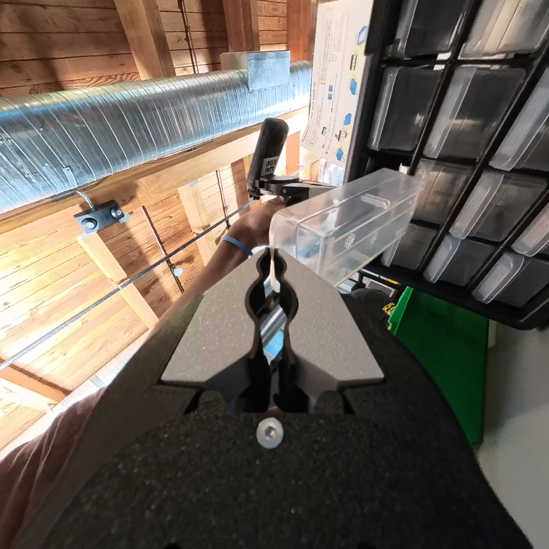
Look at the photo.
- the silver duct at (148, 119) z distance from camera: 161 centimetres
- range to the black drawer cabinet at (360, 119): 20 centimetres
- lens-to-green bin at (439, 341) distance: 29 centimetres
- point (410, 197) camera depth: 18 centimetres
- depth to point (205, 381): 6 centimetres
